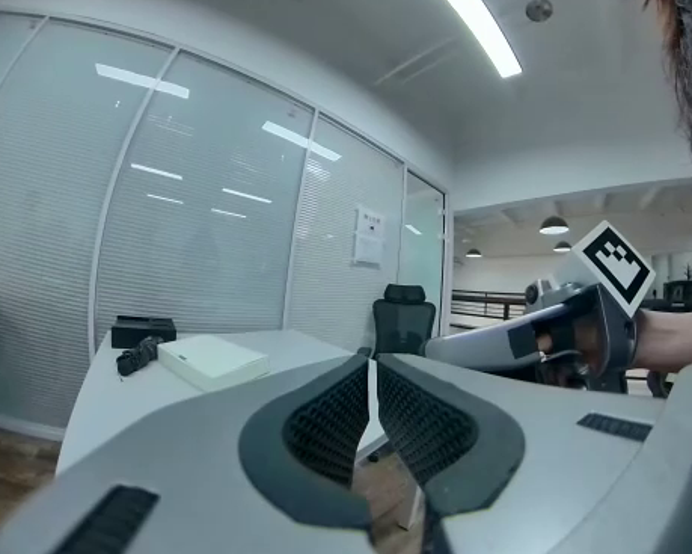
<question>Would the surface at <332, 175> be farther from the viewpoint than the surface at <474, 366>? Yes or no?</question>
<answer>yes</answer>
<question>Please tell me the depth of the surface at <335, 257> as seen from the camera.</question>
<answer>About 5.2 feet.</answer>
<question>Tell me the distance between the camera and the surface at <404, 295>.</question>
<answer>Close to 5.7 feet.</answer>
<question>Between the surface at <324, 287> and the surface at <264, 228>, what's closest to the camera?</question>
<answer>The surface at <264, 228> is nearer.</answer>
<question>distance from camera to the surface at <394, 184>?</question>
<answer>Looks like 6.3 feet.</answer>
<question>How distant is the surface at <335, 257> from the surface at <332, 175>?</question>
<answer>They're about 1.9 feet apart.</answer>
